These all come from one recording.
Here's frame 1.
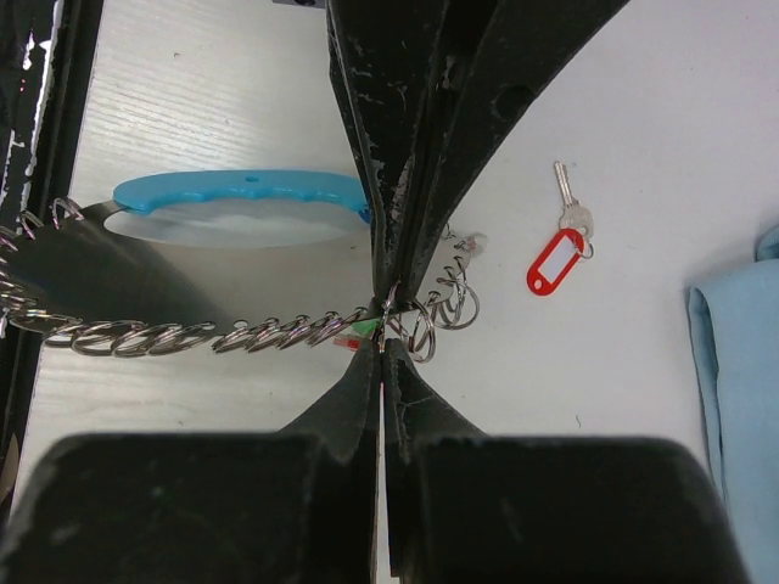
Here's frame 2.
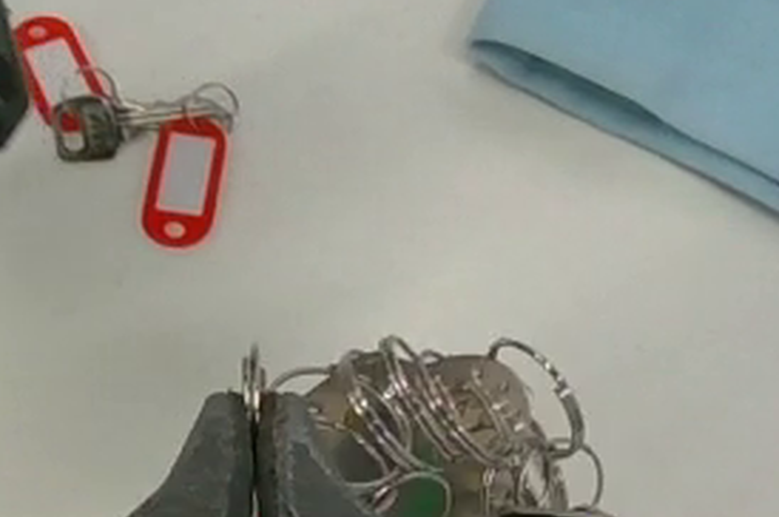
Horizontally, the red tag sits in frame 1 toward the right.
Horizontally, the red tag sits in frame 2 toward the left.
